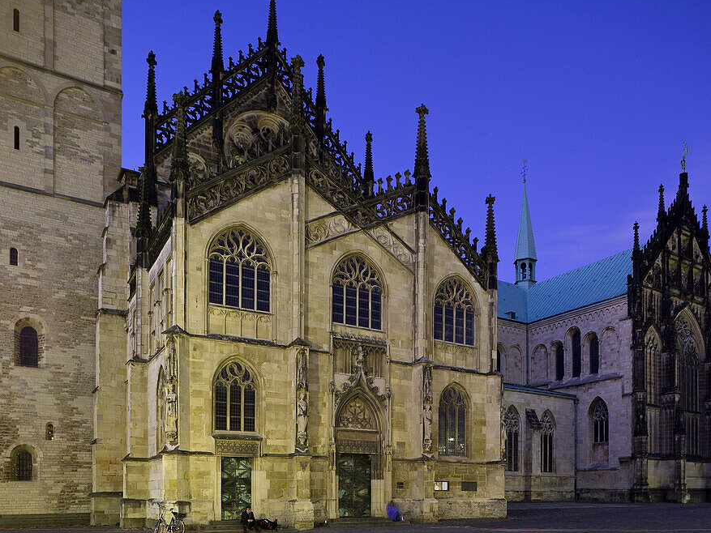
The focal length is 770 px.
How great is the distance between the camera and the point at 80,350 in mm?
34309

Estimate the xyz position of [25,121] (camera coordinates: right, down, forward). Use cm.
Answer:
(-1492, -659, 3527)

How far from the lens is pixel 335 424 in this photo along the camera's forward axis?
2911 centimetres

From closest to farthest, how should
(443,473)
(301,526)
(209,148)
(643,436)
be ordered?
(301,526) < (443,473) < (209,148) < (643,436)

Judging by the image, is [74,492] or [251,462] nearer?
[251,462]

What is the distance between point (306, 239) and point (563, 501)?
102ft

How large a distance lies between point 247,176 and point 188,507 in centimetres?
1183

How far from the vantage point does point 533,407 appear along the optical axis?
50.6 m

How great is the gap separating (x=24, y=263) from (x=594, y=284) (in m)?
39.5

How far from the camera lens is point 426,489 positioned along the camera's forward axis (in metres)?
30.1

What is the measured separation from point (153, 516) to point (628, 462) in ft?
110

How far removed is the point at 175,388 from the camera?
2547 centimetres

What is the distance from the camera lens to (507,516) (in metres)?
32.9

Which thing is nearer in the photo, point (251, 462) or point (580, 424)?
point (251, 462)

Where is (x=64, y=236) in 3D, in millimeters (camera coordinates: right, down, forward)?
(-13043, -1366, 34930)

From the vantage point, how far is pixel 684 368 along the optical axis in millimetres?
53580

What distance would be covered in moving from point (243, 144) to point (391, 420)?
15520 mm

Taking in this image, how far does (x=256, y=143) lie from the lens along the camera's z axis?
34.0 m

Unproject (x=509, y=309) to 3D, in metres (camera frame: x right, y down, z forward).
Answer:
(12.40, 3.42, 61.56)

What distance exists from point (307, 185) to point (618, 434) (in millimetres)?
31023

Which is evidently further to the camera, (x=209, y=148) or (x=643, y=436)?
(x=643, y=436)

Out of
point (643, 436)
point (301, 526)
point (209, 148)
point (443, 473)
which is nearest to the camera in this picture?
point (301, 526)

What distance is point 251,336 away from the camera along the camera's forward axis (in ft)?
91.1
